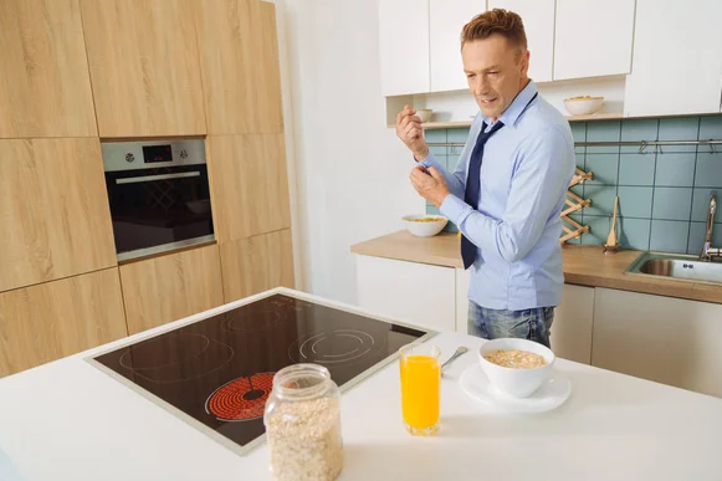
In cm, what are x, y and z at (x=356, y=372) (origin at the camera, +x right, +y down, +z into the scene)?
(-1, 30, 113)

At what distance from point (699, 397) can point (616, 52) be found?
4.68ft

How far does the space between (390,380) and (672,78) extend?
1585 millimetres

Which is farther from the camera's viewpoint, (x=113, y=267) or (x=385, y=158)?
(x=385, y=158)

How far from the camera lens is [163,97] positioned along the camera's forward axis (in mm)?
2489

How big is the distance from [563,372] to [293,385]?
61 cm

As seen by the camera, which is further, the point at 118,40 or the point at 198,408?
the point at 118,40

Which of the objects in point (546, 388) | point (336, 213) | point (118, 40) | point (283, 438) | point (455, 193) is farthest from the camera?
point (336, 213)

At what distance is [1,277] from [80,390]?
1263 millimetres

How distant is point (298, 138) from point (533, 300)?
2.44 m

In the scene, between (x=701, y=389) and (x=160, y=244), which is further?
(x=160, y=244)

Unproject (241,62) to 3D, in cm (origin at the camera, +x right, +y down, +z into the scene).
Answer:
(-69, -102, 286)

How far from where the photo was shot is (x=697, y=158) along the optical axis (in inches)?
80.9

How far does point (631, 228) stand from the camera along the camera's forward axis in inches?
89.1

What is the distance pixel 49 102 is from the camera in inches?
82.0

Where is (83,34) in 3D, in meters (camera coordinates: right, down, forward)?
(-1.21, -0.90, 2.17)

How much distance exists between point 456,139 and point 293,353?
186cm

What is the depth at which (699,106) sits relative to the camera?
179cm

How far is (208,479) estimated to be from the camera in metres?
0.80

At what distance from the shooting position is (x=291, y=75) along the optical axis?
346 cm

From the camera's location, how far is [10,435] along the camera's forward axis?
0.94 m

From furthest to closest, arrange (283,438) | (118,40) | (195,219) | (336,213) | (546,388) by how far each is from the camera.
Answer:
(336,213)
(195,219)
(118,40)
(546,388)
(283,438)

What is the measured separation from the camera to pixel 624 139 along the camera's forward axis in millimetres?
2215
